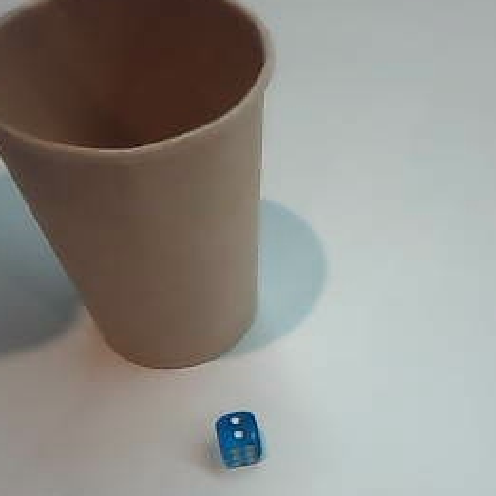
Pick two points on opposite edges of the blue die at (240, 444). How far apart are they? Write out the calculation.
Actual span ≈ 1.5 cm
Edge pixels: (234, 414), (244, 464)
Span in pixels = √((244 − 234)² + (464 − 414)²) = 51 px
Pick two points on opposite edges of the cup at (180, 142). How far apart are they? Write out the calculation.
Actual span ≈ 6.7 cm
Edge pixels: (43, 227), (263, 92)
Span in pixels = √((263 − 43)² + (227 − 92)²) = 258 px
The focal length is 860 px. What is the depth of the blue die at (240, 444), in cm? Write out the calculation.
Distance = focal length × actual span / span in pixels = 860 × 1.5 / 51 = 25.3 cm
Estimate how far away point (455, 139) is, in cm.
33.4
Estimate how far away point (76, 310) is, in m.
0.288
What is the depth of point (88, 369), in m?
0.272
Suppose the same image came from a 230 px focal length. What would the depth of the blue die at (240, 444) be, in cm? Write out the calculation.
Distance = focal length × actual span / span in pixels = 230 × 1.5 / 51 = 6.8 cm
